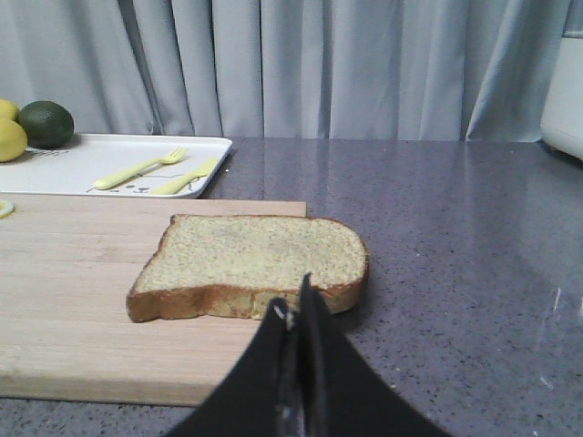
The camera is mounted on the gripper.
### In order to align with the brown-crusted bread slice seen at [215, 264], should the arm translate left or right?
left

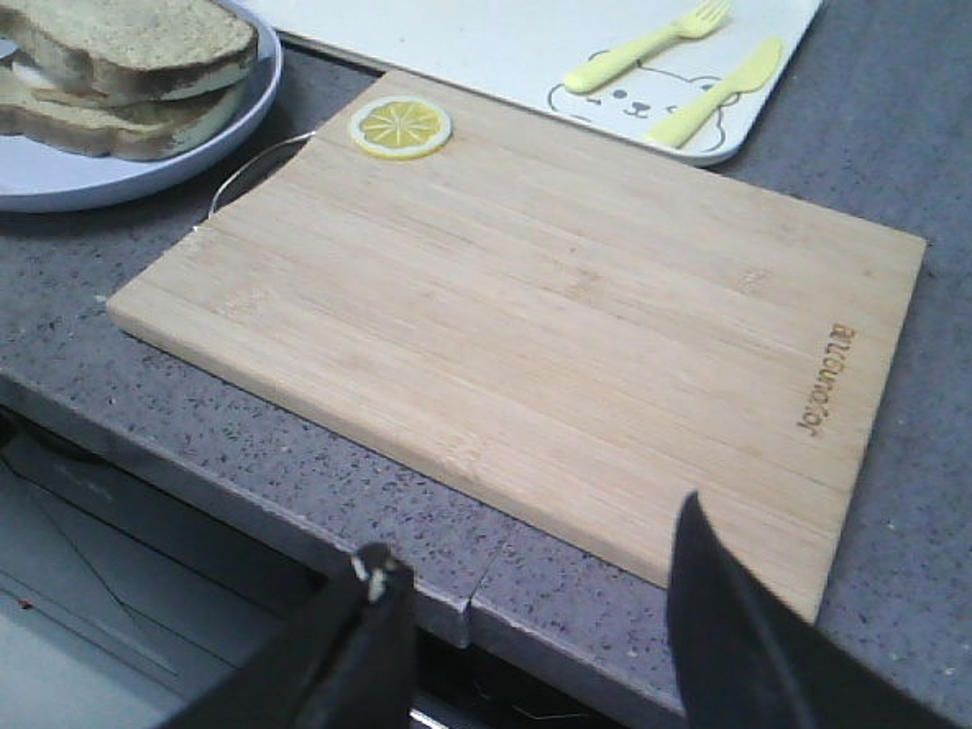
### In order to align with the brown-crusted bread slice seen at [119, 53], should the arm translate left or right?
left

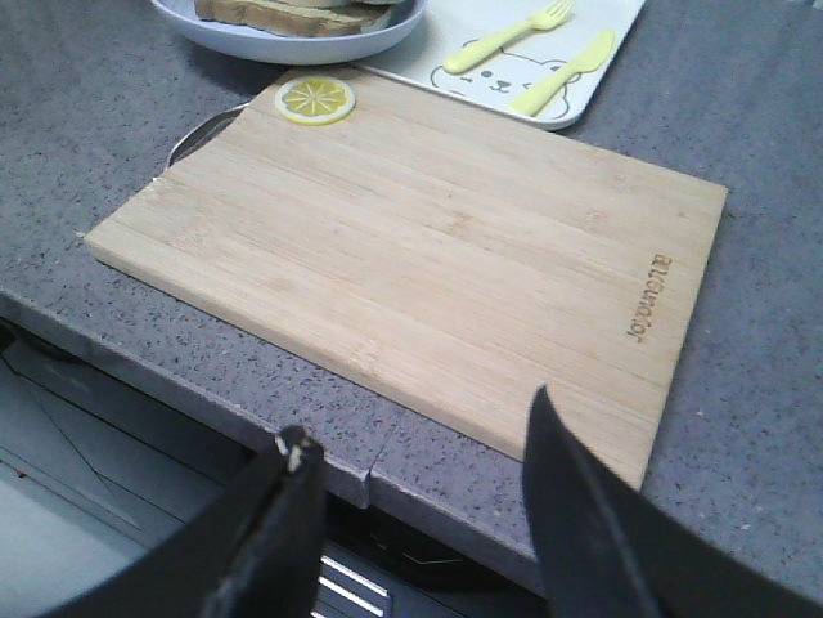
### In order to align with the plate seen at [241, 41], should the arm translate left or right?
left

